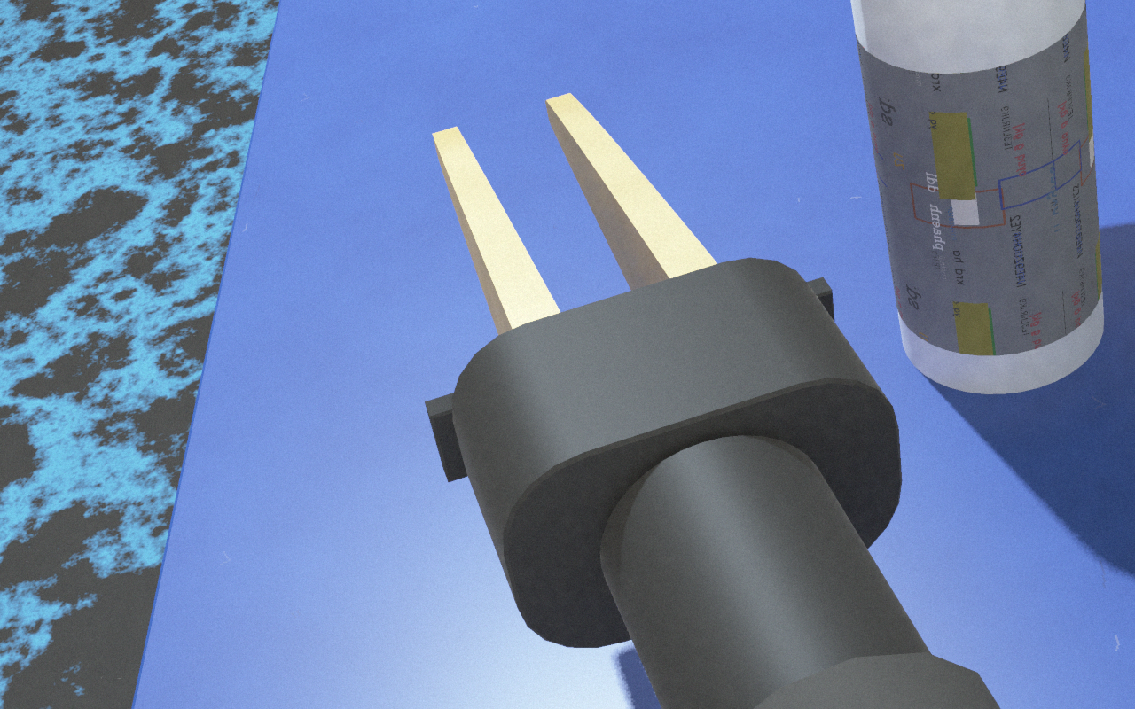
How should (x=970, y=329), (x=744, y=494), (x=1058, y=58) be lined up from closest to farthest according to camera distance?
(x=744, y=494) < (x=1058, y=58) < (x=970, y=329)

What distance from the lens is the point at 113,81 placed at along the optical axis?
91.49 inches

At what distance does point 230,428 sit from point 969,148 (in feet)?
0.852

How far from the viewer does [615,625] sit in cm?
36.6

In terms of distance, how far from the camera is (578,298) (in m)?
0.611

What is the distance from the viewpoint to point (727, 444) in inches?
13.32

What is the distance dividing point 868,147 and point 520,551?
1.084ft

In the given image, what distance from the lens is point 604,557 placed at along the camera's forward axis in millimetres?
346

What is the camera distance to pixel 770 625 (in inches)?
11.95

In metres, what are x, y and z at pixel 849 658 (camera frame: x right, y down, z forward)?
(0.045, 0.049, 0.296)

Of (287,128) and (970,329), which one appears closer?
(970,329)

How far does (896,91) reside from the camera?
0.477m

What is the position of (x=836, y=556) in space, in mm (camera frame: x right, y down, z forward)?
(46, 35, 317)

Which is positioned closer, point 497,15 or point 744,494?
point 744,494

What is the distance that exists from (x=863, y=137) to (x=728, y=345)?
1.005 ft

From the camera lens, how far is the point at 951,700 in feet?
0.932

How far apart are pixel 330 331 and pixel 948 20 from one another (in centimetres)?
25.9

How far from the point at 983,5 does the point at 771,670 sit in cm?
21.5

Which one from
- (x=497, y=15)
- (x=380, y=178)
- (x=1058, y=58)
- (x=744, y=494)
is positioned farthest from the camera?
(x=497, y=15)

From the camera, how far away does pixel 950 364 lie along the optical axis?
1.745 feet

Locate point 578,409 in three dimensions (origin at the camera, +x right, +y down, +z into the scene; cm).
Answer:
(0.2, 1.0, 34.7)

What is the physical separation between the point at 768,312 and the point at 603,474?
0.049 meters
